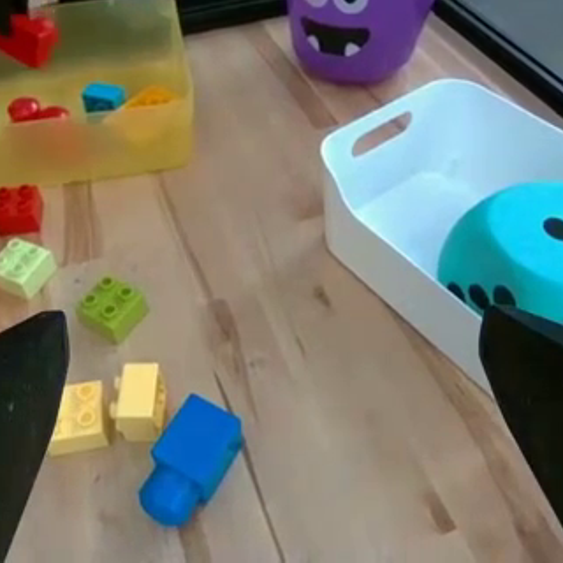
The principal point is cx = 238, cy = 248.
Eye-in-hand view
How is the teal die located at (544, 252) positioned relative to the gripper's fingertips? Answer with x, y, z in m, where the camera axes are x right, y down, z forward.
[0.145, -0.013, 0.177]
